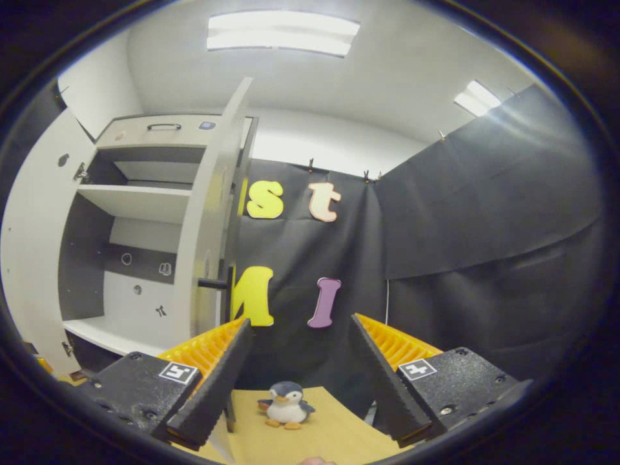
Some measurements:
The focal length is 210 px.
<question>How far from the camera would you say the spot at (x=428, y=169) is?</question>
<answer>about 31.9in</answer>
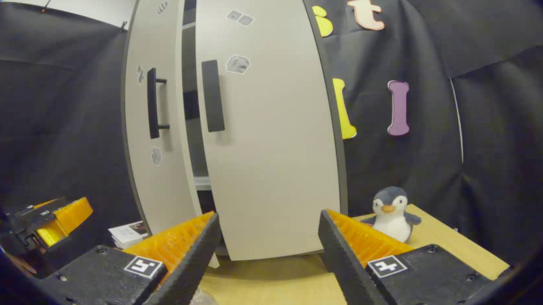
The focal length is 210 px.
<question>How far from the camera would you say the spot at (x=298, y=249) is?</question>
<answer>about 16.3in</answer>
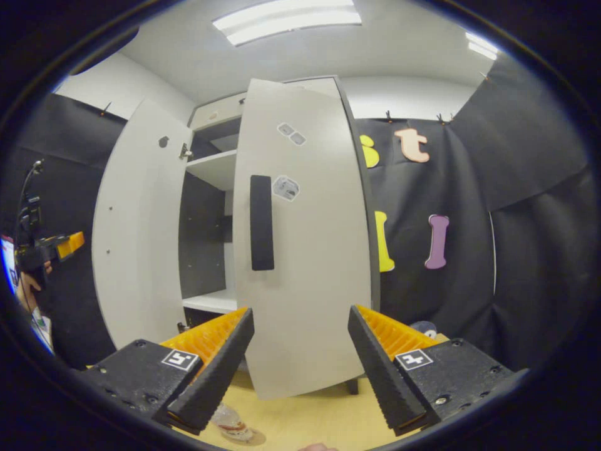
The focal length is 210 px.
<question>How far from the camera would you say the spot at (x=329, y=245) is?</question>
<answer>about 13.8in</answer>
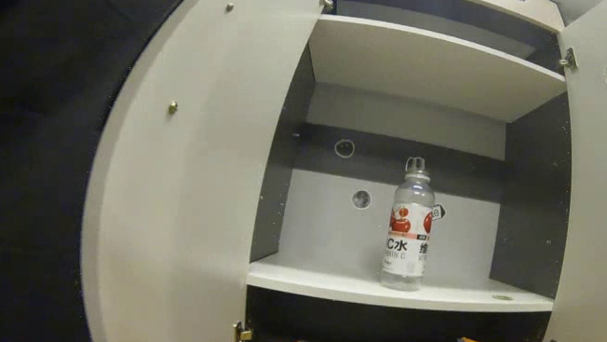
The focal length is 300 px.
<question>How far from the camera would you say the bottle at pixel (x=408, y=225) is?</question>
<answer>about 14.1in</answer>
